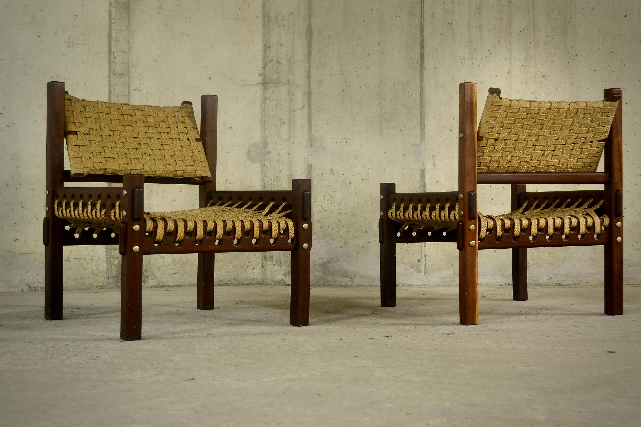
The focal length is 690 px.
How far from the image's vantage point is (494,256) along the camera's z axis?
4.85 m

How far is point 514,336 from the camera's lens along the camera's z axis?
2.70 metres

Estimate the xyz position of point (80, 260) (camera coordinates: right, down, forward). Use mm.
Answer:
(-1539, 299, 4461)

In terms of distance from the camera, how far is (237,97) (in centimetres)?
473

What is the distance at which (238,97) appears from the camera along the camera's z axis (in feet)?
15.5

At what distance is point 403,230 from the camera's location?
12.0 feet

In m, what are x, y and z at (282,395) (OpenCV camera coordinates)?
(-0.10, 0.47, 1.82)

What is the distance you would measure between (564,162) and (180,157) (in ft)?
6.20

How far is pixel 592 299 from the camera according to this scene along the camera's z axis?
3903mm

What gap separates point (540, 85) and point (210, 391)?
377cm

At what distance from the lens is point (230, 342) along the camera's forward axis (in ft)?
8.50

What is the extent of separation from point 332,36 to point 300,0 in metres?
0.34

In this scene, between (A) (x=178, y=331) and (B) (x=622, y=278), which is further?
(B) (x=622, y=278)

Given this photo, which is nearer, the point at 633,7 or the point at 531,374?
the point at 531,374

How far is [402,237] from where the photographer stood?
3.66 metres

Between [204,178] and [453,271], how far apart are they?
2.02 m

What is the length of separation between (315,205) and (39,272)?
1827 mm

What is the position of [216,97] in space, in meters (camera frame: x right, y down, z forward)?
(-0.57, -0.64, 3.80)

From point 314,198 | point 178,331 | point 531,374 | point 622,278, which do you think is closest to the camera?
point 531,374

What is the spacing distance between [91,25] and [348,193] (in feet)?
6.62

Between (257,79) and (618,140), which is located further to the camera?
(257,79)

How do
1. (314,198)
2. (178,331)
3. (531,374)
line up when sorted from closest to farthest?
(531,374)
(178,331)
(314,198)

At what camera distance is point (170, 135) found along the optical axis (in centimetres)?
357
